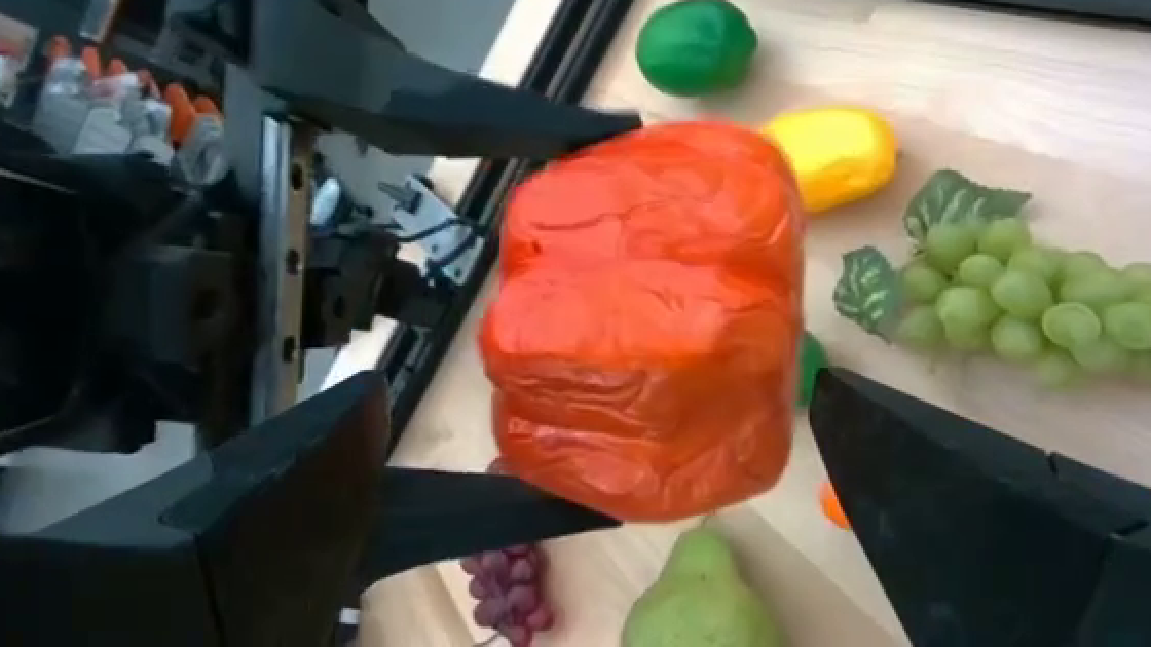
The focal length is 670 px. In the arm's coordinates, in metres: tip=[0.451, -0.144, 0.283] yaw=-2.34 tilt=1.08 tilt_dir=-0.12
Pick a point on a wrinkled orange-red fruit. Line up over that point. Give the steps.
Wrinkled orange-red fruit: at (644, 317)
Spot straight below the gripper: (598, 394)
Offset right in the picture ≈ 0.014 m
Offset up in the picture ≈ 0.008 m
Picture right, in the arm's axes = (cos(yaw), sin(yaw)) = (cos(-2.34), sin(-2.34)) = (-0.696, -0.718)
Picture up, in the arm's axes = (-sin(yaw), cos(yaw)) = (0.718, -0.696)
Move = offset right × picture right + offset up × picture up = 0.014 × (-0.696, -0.718) + 0.008 × (0.718, -0.696) = (-0.004, -0.016) m
Target = tip + move = (0.451, -0.144) + (-0.004, -0.016) = (0.447, -0.160) m
Distance to move = √((-0.004)² + (-0.016)²) = 0.016 m
Lined up to begin with (within 0.02 m)? 0.016 < 0.02, so yes
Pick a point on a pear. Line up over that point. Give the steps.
Pear: at (699, 609)
Spot straight below the gripper: (598, 394)
Offset right in the picture ≈ -0.143 m (measured parallel to the ground, though from here the point appears right of the landing spot)
Offset up in the picture ≈ -0.042 m
Picture right, in the arm's axes = (cos(yaw), sin(yaw)) = (cos(-2.34), sin(-2.34)) = (-0.696, -0.718)
Picture up, in the arm's axes = (-sin(yaw), cos(yaw)) = (0.718, -0.696)
Move = offset right × picture right + offset up × picture up = -0.143 × (-0.696, -0.718) + (-0.042) × (0.718, -0.696) = (0.069, 0.132) m
Target = tip + move = (0.451, -0.144) + (0.069, 0.132) = (0.520, -0.012) m
Distance to move = √(0.069² + 0.132²) = 0.149 m
Lined up to begin with (within 0.02 m)? 0.149 ≥ 0.02, so no
